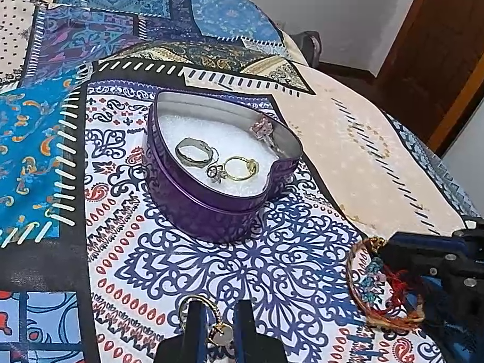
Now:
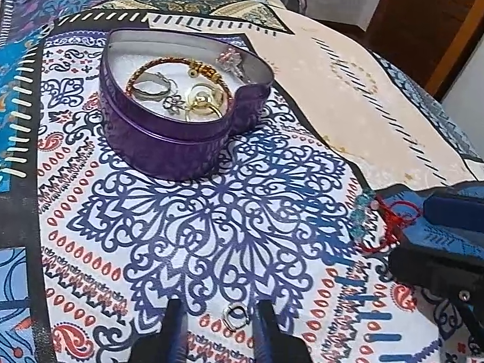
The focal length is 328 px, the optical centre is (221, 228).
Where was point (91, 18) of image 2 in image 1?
[131, 68]
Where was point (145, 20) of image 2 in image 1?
[181, 74]
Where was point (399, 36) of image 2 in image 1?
[408, 85]
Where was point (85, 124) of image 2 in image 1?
[130, 178]
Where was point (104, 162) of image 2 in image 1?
[149, 218]
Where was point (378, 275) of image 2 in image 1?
[383, 333]
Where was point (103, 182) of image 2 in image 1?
[148, 236]
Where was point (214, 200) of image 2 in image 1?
[247, 263]
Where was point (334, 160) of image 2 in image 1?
[349, 231]
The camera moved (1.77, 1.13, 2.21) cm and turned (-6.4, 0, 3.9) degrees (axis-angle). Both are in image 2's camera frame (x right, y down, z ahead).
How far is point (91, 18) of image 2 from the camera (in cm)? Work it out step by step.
Same point in image 1: (131, 68)
Lens distortion: too large to triangulate
Estimated depth ≈ 21.2 cm
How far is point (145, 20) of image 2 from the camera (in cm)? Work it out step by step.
Same point in image 1: (181, 74)
Lens distortion: too large to triangulate
Estimated depth ≈ 23.2 cm
